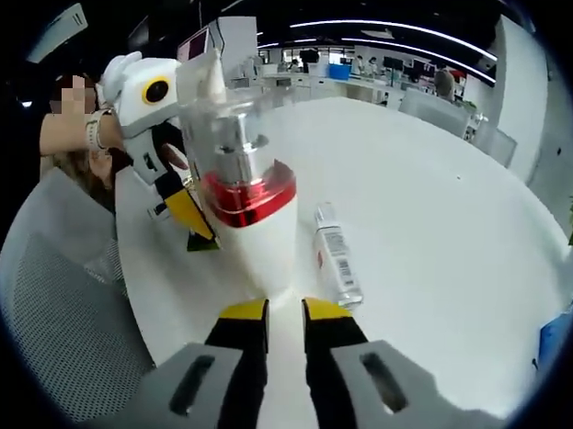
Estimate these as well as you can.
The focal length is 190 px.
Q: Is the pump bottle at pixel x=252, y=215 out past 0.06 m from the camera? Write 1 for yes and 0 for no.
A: 1
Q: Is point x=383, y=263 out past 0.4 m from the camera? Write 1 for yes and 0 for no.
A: 0
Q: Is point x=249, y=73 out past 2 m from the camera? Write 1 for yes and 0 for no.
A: 1
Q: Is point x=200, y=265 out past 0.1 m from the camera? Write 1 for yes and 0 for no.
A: 1
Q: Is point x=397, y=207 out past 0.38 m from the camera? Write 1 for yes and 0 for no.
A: 0
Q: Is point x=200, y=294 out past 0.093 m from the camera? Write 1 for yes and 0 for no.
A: 1
